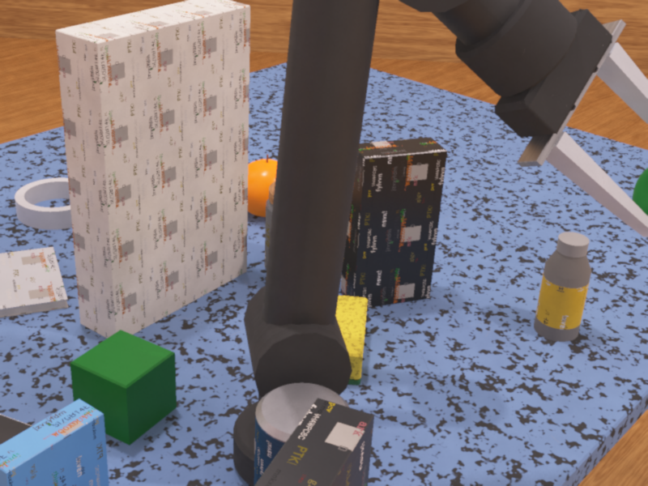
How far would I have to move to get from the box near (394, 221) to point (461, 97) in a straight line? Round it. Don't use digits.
Seventy-three centimetres
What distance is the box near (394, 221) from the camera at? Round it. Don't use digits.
Ninety-five centimetres
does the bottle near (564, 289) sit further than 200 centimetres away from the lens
No
